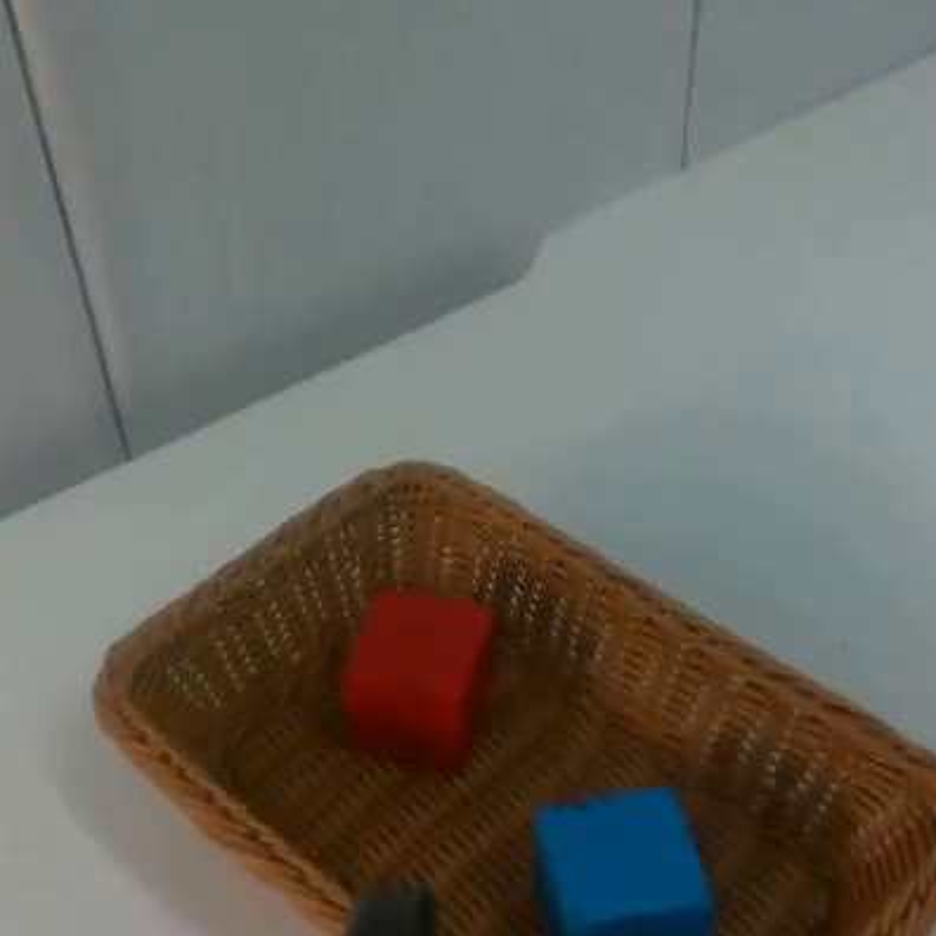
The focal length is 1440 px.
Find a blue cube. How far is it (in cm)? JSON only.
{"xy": [625, 892], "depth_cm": 48.7}
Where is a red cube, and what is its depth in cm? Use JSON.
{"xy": [421, 660], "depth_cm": 56.0}
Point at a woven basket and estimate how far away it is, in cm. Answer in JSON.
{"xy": [835, 833], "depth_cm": 54.2}
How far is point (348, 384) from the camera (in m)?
0.785
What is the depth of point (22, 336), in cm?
70.5
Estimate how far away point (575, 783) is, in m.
0.581
